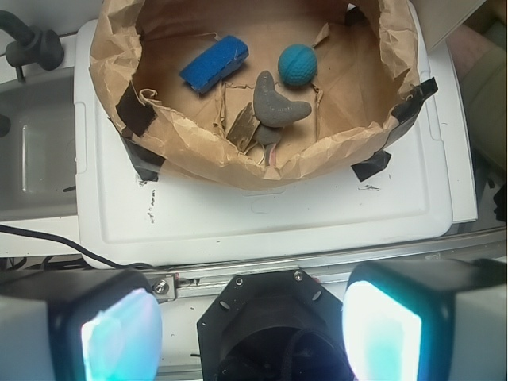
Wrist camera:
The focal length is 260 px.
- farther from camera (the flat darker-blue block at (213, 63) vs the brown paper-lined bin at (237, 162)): flat darker-blue block
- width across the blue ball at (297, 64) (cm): 3.9
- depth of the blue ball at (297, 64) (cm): 25.3
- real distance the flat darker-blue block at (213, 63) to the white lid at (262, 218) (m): 0.168
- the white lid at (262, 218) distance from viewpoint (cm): 27.9
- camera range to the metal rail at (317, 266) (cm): 27.4
